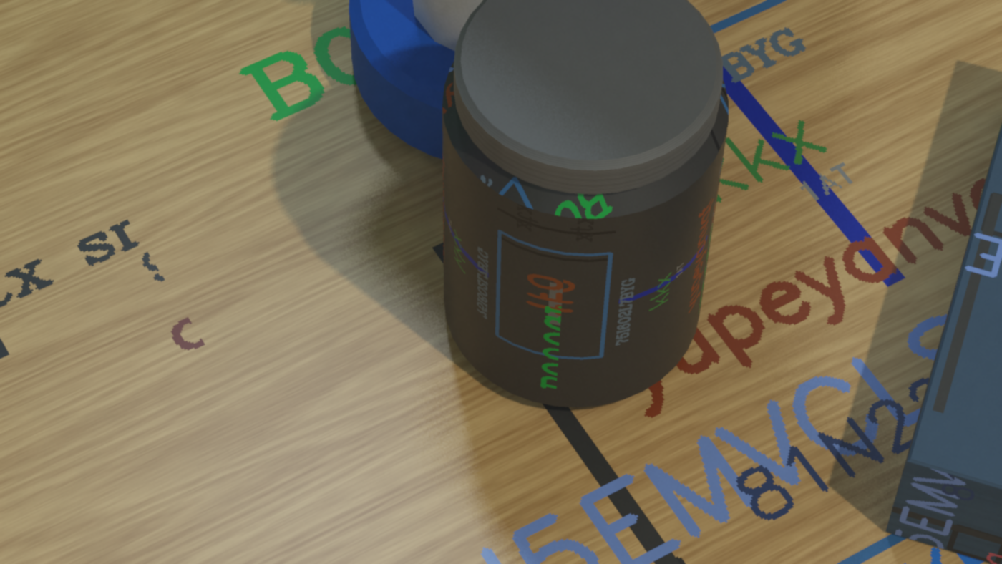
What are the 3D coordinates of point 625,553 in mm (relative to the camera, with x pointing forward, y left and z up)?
(730, -39, -84)

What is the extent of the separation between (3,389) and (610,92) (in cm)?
23.0

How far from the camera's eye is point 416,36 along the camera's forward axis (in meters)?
0.804

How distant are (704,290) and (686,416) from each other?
0.051 metres

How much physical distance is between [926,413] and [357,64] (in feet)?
0.784

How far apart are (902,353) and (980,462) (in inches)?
3.20

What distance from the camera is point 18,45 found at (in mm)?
845

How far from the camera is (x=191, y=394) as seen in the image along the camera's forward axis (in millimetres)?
761

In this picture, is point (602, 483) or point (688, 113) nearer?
point (688, 113)

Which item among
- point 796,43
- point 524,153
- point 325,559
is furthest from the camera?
point 796,43

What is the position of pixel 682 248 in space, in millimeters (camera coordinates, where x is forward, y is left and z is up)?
(703, -54, 10)

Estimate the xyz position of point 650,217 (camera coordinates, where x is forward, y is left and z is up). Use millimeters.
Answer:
(677, -43, 19)

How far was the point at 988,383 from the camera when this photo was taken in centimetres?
71.5

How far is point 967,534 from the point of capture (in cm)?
72.0

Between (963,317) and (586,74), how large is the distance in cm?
14.8

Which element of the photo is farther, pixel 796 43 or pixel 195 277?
pixel 796 43

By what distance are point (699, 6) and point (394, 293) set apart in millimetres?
168

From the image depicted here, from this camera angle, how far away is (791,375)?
0.769 meters

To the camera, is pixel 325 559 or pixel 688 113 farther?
pixel 325 559

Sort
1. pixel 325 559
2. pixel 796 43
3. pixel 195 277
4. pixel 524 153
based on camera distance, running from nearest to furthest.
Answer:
1. pixel 524 153
2. pixel 325 559
3. pixel 195 277
4. pixel 796 43

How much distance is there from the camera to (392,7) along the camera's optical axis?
811 millimetres

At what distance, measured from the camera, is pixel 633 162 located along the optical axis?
659 mm

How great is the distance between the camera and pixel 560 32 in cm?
68.4
